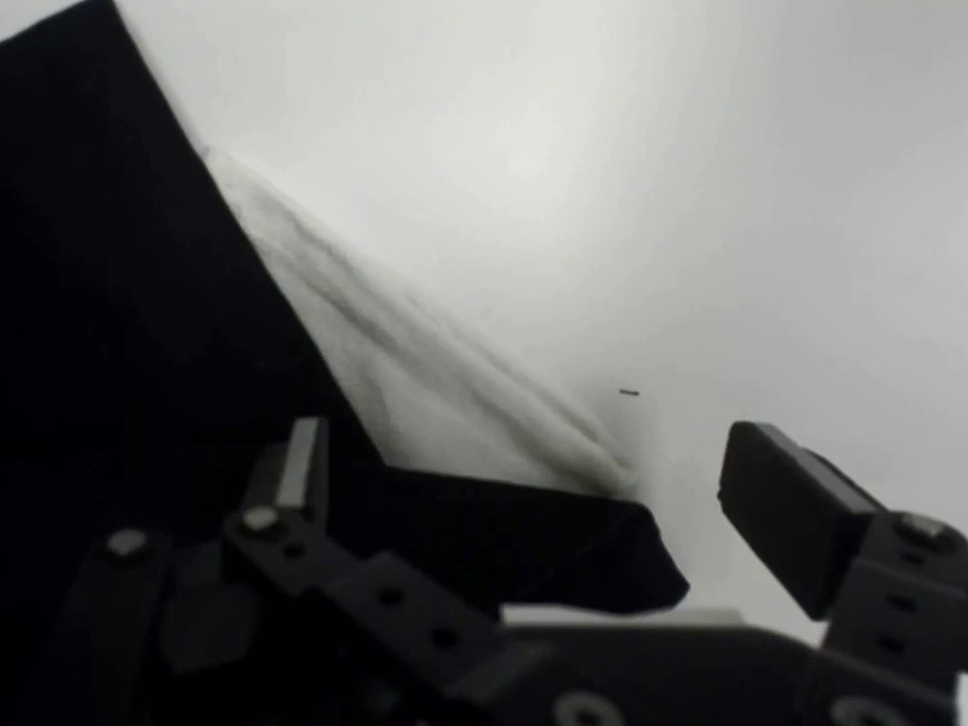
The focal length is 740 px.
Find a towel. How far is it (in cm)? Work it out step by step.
Position in the image: (434, 403)
Opposite edges: (356, 414), (434, 306)
Span in pixels = sqrt((434 - 356)^2 + (414 - 306)^2) = 133 px
Real span ≈ 3.7 cm
Depth = focal length * real span / span in pixels = 740 * 3.7 / 133 = 20.6 cm
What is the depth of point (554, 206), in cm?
19.5
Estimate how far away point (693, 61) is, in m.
0.187
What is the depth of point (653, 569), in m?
0.187
